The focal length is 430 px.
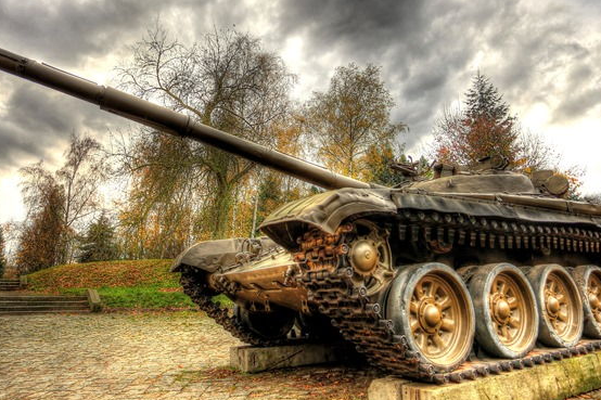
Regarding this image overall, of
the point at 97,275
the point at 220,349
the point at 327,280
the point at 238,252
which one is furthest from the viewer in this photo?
the point at 97,275

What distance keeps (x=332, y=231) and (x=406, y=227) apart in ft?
3.49

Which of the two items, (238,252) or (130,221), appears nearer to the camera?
(238,252)

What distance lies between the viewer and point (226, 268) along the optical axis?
20.6 ft

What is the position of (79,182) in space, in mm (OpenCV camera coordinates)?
(-15409, -1261, 30227)

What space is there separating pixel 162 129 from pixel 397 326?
3.40m

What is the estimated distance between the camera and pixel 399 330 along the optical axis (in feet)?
12.0

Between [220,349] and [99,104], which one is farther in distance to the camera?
[220,349]

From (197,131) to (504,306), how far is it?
13.0 ft

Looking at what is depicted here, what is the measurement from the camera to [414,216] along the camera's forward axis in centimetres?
403

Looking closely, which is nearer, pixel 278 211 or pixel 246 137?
pixel 278 211

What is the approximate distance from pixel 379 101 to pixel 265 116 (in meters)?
8.04

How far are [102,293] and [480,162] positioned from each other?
16.4m

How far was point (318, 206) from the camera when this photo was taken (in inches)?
138

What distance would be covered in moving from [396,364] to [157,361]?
4724 millimetres

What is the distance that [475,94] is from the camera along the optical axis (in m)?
33.5

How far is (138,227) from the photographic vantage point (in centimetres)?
1392

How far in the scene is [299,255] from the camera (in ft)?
12.7

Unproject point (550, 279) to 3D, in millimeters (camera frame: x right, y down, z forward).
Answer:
(3101, 973, 5382)

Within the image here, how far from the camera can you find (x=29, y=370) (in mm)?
6352

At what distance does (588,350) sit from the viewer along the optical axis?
16.5ft

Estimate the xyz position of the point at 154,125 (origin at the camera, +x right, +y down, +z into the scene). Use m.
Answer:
(-1.68, -0.87, 4.94)

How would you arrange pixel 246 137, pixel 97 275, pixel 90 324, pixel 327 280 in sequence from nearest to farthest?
pixel 327 280 → pixel 90 324 → pixel 246 137 → pixel 97 275
